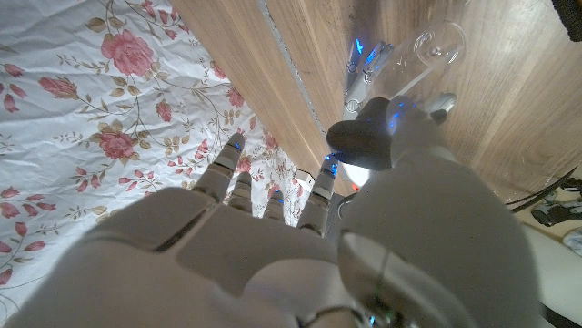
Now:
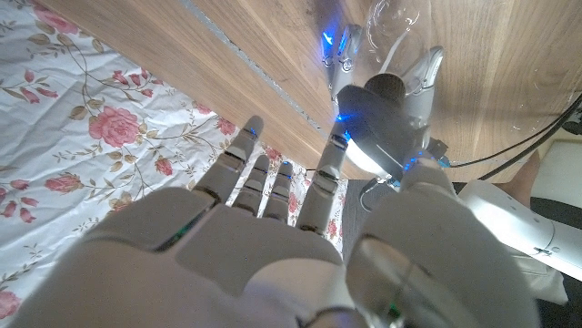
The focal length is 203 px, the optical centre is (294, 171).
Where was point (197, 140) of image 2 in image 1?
[204, 100]
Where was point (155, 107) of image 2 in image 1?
[173, 50]
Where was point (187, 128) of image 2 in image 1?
[198, 84]
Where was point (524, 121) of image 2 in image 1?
[504, 189]
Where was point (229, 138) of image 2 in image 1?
[235, 110]
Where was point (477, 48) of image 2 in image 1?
[486, 107]
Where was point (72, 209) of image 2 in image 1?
[59, 116]
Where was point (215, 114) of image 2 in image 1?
[228, 81]
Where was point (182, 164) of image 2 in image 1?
[182, 116]
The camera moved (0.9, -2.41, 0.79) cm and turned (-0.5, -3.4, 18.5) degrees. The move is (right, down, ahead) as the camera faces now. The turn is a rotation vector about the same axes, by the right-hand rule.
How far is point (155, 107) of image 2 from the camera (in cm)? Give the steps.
Same point in image 1: (173, 50)
Lens distortion: small, but non-square pixels can throw off triangulation
Depth by eye ≈ 48.4 cm
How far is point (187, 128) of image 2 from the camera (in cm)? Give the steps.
Same point in image 1: (198, 84)
Lens distortion: small, but non-square pixels can throw off triangulation
Depth by eye ≈ 54.6 cm
